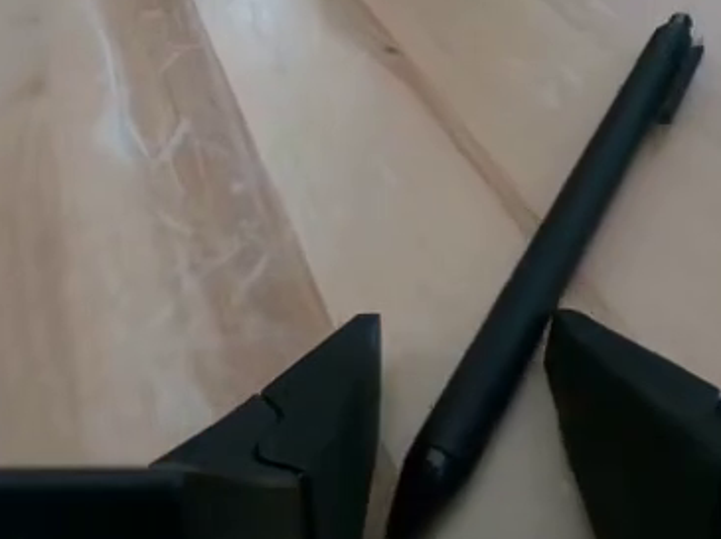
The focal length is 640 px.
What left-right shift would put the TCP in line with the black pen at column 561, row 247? 0.016 meters to the right.
